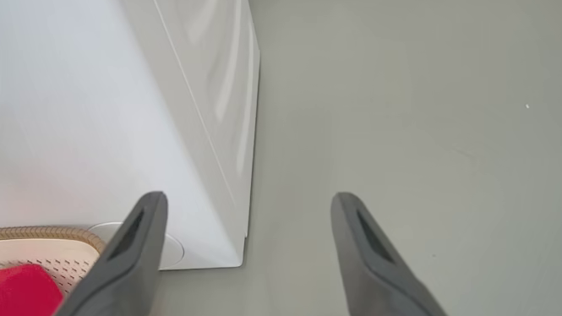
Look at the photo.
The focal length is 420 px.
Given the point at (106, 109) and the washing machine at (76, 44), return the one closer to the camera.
The washing machine at (76, 44) is closest.
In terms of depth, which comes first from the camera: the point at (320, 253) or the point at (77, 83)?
Looks like the point at (77, 83).
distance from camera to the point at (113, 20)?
The depth is 24.2 centimetres.
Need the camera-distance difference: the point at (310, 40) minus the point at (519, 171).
About 27.0 centimetres.
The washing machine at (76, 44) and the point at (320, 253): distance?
Straight line: 35.7 centimetres.
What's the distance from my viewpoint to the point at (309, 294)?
Estimated at 46.9 centimetres.
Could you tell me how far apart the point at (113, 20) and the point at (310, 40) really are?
60.6 centimetres or so.
